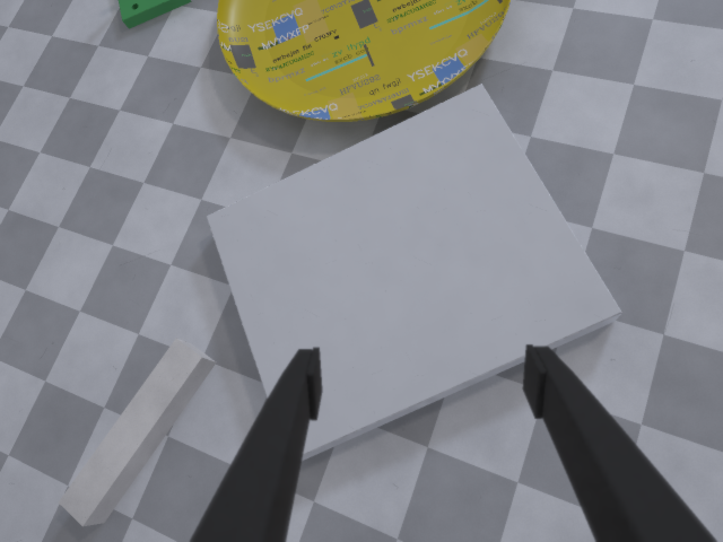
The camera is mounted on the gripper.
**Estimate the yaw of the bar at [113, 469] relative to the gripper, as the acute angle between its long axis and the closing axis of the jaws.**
55°

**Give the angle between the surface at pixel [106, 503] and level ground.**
89°

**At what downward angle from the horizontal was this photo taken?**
68°

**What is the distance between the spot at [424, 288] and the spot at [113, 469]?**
0.243 metres

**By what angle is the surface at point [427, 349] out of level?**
0°

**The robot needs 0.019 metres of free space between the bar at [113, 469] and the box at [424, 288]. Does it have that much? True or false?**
true

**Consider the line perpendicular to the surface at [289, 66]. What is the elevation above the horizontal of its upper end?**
90°

